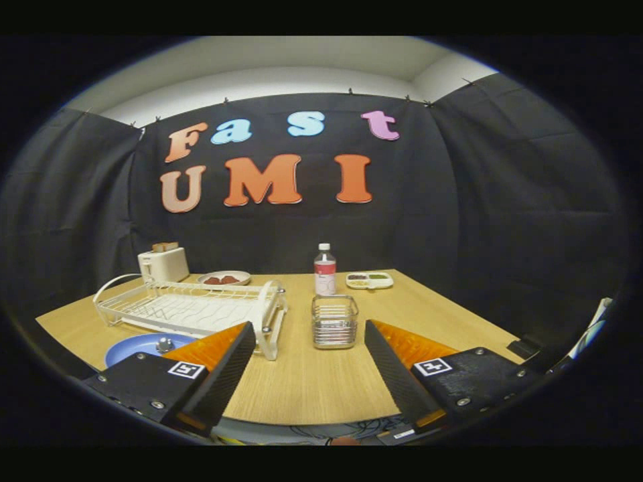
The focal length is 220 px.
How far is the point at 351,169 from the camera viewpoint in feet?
2.86

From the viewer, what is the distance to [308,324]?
44.6 cm

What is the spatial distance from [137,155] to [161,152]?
173 mm

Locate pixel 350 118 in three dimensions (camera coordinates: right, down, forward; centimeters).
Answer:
(14.8, -64.5, 85.3)

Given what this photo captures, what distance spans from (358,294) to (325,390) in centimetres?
40.5

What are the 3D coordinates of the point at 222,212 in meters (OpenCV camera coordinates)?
(-0.417, -0.142, 0.854)

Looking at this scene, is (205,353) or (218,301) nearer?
(205,353)

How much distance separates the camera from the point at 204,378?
60mm

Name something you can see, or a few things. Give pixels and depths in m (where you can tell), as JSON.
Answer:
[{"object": "small wire basket", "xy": [335, 321]}, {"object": "red label", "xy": [325, 270], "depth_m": 0.584}, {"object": "blue plate", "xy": [136, 347], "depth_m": 0.237}, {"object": "white wire dish rack", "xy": [189, 309]}, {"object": "wooden table", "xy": [310, 388], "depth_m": 0.235}, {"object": "cream toaster", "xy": [163, 264], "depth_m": 0.606}]

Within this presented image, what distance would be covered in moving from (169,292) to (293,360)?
54.1 centimetres

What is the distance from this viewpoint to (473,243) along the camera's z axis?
2.754 ft

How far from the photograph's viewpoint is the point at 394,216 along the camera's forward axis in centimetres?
89.7

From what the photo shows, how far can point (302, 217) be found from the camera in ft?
2.87

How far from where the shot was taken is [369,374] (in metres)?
0.26

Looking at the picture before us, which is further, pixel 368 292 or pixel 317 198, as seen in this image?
pixel 317 198

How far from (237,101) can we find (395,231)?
1038 millimetres

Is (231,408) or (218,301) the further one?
(218,301)

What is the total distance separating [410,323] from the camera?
41.8cm
